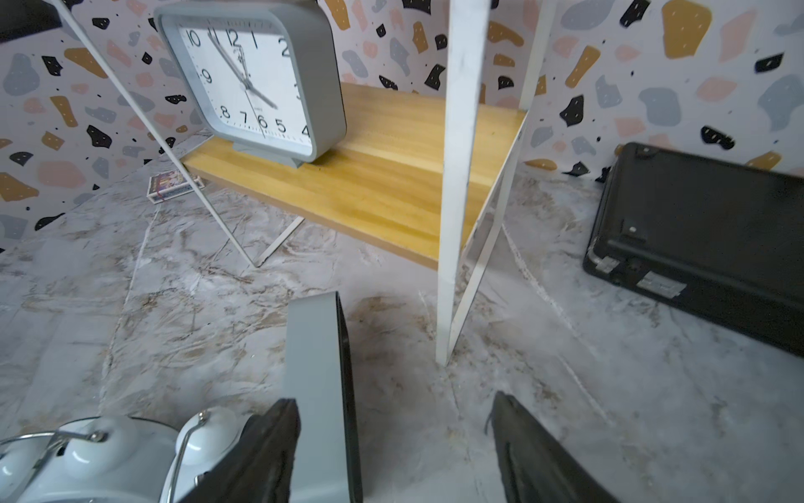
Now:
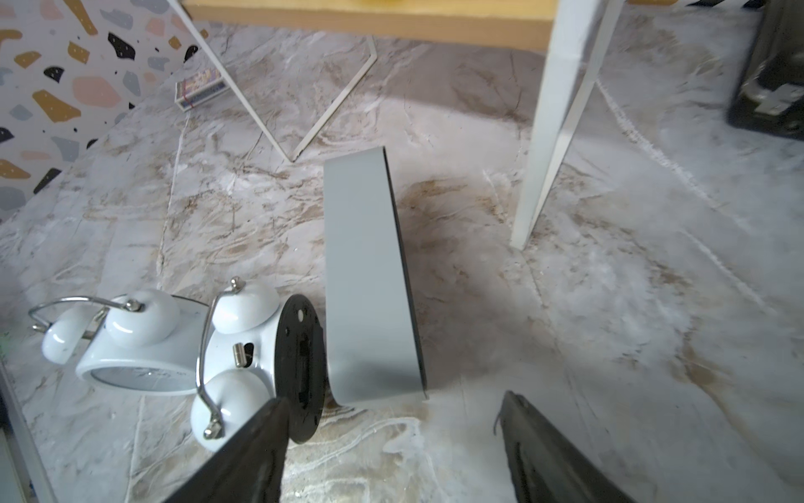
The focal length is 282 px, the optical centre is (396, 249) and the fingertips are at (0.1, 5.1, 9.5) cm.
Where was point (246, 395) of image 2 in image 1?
out of view
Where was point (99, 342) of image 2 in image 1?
[50, 473]
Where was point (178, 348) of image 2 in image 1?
[132, 474]
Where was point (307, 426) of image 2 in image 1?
out of view
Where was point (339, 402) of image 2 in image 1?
out of view
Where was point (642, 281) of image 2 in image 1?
[529, 396]
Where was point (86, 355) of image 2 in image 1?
[32, 486]
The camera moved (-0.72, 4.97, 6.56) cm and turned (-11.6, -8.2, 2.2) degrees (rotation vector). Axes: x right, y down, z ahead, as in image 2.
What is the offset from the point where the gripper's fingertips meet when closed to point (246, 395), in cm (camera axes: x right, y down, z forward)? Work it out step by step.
Same point in image 1: out of view, so can't triangulate
Depth ≈ 13.6 cm
Right of the camera ≈ -7.2 cm
Down from the camera ≈ 6.5 cm
From the fingertips = (right, down, depth) - fingertips = (-7.2, 6.5, 13.6) - (0.1, 5.1, 9.5) = (-7.3, 1.4, 4.1) cm
Between the fingers? no
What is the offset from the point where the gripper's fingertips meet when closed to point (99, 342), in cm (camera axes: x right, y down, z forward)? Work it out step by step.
Same point in image 1: (50, 473)
Lens distortion: small
Corrected for the turn = (50, 473) rotated by (11.6, 8.2, -2.2) degrees = (173, 379)
Parallax in x = 173 - 99 = 74 px
Pixels from centre = 173 - 396 = -223 px
Depth = (focal length × move right - pixels from centre × move ahead) / parallax = (282 × (-0.72) - (-223) × 6.56) / 74 = (-203.04 - (-1462.88)) / 74 = 1259.84 / 74 = 17.0 cm
Right of the camera ≈ -18.0 cm
Down from the camera ≈ 5.2 cm
From the fingertips = (right, down, depth) - fingertips = (-18.0, 5.2, 17.0) - (0.1, 5.1, 9.5) = (-18.1, 0.1, 7.5) cm
Between the fingers? no
